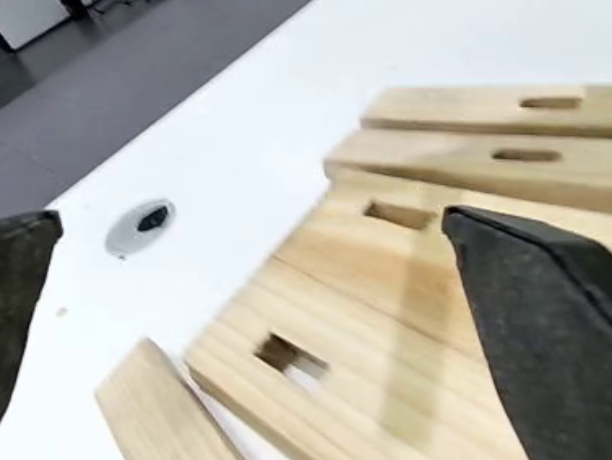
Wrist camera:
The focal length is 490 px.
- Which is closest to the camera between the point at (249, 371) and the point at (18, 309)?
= point at (18, 309)
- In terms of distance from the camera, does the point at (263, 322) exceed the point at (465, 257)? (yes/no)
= yes
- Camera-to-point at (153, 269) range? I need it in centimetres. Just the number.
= 34.3
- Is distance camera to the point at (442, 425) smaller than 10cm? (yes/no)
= no
